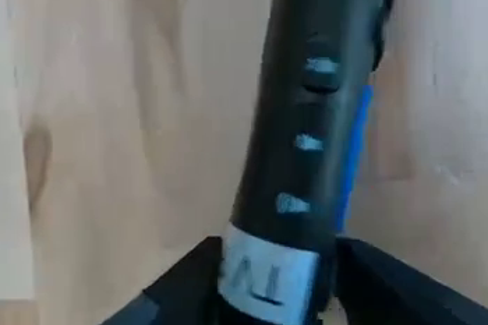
the remote at pixel (310, 110) distance (gripper tips)	4.3 centimetres
